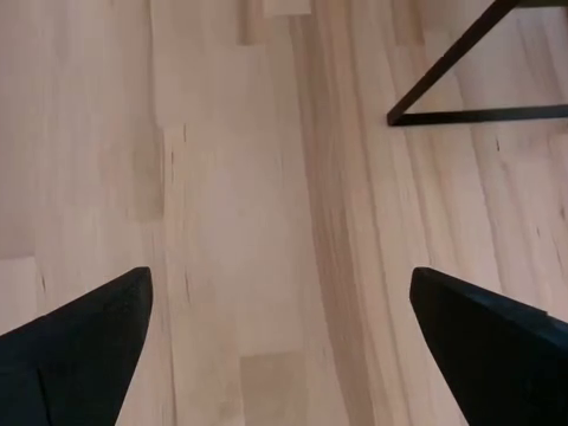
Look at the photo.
In this image, which is closer: point 316,372 or point 346,97? Tell me briefly. -> Comparing point 316,372 with point 346,97, the nearer to the camera is point 316,372.
In this image, which is closer: point 108,187 or point 339,30? Tell me briefly. -> Comparing point 108,187 with point 339,30, the nearer to the camera is point 108,187.
